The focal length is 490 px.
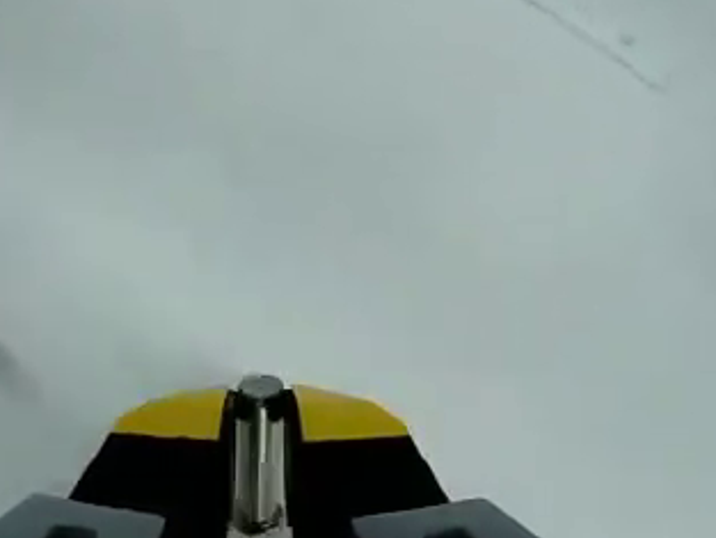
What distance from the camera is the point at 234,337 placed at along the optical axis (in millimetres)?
168

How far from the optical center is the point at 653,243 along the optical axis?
244 mm

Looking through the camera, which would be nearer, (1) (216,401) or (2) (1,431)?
(1) (216,401)

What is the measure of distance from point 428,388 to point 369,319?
0.035 m

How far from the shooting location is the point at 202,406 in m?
0.100

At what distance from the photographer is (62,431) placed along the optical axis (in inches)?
5.44

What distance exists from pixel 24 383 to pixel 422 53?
0.248m

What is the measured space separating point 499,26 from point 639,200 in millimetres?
141

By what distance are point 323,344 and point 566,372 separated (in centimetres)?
10.9

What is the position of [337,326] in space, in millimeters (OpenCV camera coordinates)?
(-7, 21, 180)

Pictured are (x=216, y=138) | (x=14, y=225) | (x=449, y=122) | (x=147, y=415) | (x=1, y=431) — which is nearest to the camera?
(x=147, y=415)

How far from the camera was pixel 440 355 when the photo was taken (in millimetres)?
186

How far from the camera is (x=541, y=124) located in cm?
25.2

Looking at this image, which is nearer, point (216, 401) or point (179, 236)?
point (216, 401)

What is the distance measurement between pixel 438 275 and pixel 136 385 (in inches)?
4.84

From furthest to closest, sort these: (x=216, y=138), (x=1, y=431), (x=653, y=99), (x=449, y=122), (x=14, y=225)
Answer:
(x=653, y=99) > (x=449, y=122) > (x=216, y=138) > (x=14, y=225) > (x=1, y=431)

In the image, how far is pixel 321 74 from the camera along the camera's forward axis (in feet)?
0.735

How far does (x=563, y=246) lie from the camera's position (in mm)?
223

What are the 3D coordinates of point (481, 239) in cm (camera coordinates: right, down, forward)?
(5.5, -1.2, 21.2)

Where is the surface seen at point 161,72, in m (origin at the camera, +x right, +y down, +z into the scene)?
(-0.091, -0.092, 0.202)

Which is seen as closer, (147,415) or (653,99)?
(147,415)

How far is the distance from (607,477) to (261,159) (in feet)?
0.698

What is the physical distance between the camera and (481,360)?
0.190m
